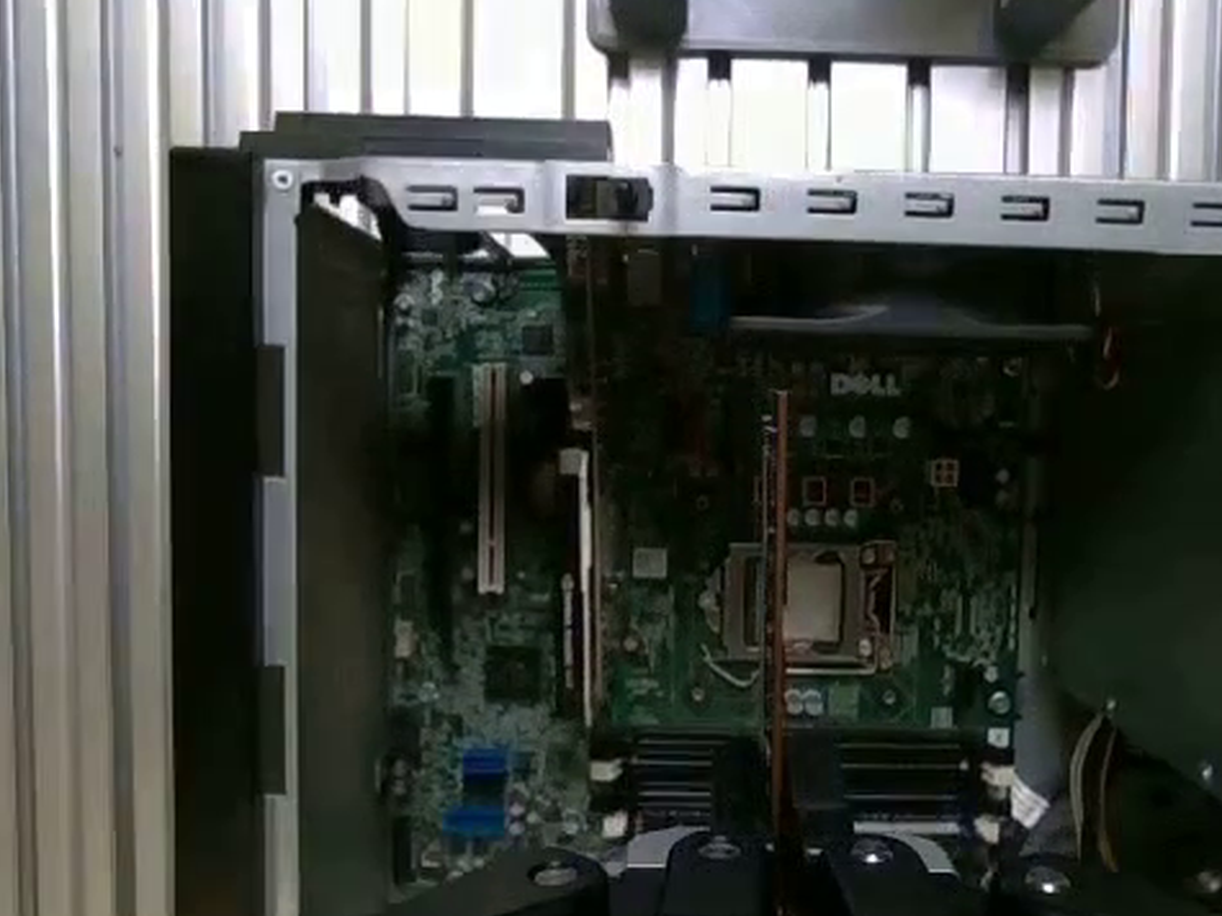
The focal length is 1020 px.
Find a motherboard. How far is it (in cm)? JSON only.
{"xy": [582, 415], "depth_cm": 32.7}
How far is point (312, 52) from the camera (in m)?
0.40
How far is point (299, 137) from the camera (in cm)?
24.8
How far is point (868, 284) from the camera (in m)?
0.25
